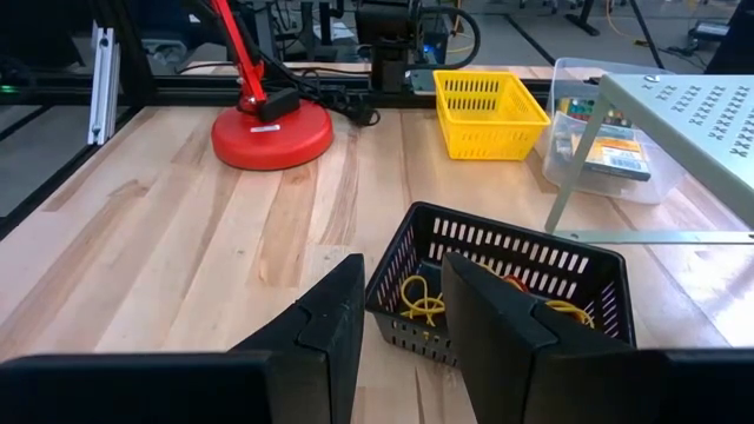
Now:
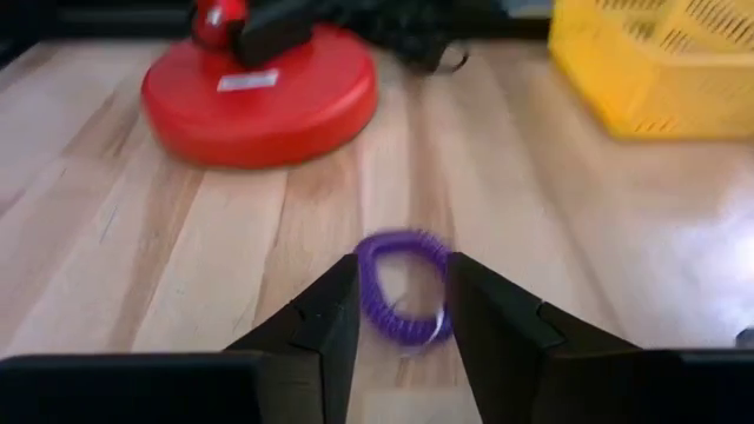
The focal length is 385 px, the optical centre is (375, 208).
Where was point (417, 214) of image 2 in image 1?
[341, 190]
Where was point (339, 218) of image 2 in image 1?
[305, 190]
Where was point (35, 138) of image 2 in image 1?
[156, 155]
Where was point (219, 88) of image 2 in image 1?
[251, 131]
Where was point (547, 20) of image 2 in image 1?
[435, 97]
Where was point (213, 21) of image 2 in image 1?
[251, 100]
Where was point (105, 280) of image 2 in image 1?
[201, 211]
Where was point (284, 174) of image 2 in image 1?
[281, 173]
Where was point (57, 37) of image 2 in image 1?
[155, 102]
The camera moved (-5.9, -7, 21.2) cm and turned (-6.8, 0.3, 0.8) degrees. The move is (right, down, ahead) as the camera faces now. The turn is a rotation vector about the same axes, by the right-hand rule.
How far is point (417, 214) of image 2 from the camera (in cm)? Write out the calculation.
Match in image 1: (341, 190)
Lens distortion: small
Without the rotation = (341, 190) rotated by (6.8, -0.3, -0.8) degrees = (338, 144)
Shift in x = 338 - 417 = -79 px
Pixels from centre = 338 - 375 = -37 px
Depth = (focal length × move right - pixels from centre × move ahead) / shift = (385 × (-5.9) - (-37) × 21.2) / (-79) = (-2271.5 - (-784.4)) / (-79) = -1487.1 / (-79) = 18.8 cm
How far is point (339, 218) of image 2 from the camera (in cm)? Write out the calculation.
Match in image 1: (305, 190)
Lens distortion: small
Without the rotation = (305, 190) rotated by (6.8, -0.3, -0.8) degrees = (301, 145)
Shift in y = 145 - 218 = -73 px
Pixels from centre = 145 - 208 = -63 px
Depth = (focal length × move down - pixels from centre × move ahead) / shift = (385 × (-7) - (-63) × 21.2) / (-73) = (-2695 - (-1335.6)) / (-73) = -1359.4 / (-73) = 18.6 cm
